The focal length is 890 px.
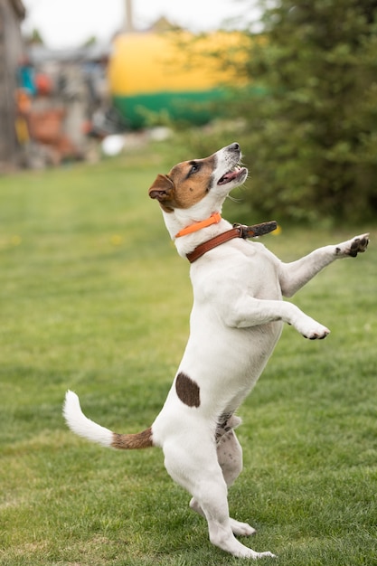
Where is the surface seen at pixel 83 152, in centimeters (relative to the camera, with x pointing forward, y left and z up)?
(2586, 305, 380)

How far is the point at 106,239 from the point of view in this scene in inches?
495

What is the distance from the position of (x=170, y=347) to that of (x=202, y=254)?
326 centimetres

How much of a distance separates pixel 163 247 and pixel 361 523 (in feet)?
26.4

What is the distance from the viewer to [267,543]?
12.3 ft

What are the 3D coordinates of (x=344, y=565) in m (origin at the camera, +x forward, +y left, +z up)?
(3.41, -0.60, -1.09)

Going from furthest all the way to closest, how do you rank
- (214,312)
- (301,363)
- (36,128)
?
(36,128), (301,363), (214,312)

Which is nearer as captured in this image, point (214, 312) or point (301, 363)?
point (214, 312)

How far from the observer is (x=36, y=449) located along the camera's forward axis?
17.1 ft

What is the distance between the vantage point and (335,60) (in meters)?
10.3

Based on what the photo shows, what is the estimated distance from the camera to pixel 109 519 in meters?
4.16

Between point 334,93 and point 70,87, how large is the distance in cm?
1588

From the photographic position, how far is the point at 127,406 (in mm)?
5785

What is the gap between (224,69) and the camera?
38.0 feet

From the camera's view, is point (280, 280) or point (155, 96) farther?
point (155, 96)

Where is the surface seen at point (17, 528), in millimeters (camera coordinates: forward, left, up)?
(4164, 801, -1150)

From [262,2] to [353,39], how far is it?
1.20 m

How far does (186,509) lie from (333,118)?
741 centimetres

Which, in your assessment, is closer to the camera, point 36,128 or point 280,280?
point 280,280

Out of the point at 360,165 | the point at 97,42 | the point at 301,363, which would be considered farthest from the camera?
the point at 97,42

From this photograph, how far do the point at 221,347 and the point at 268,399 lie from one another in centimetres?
205

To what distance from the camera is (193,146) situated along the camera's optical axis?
455 inches

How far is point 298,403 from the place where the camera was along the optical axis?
554 cm
